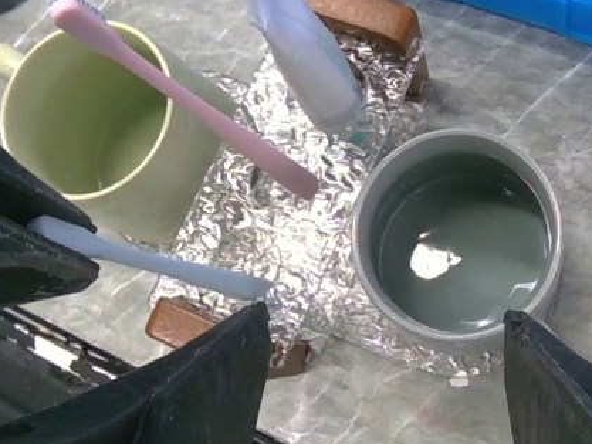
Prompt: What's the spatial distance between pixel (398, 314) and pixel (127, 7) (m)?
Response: 0.295 metres

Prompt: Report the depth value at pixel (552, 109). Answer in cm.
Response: 33.6 centimetres

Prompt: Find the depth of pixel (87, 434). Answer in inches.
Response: 3.1 inches

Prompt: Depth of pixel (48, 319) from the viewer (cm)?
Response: 40.5 centimetres

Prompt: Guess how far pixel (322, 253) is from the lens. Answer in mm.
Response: 290 millimetres

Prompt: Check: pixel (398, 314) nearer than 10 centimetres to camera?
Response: no

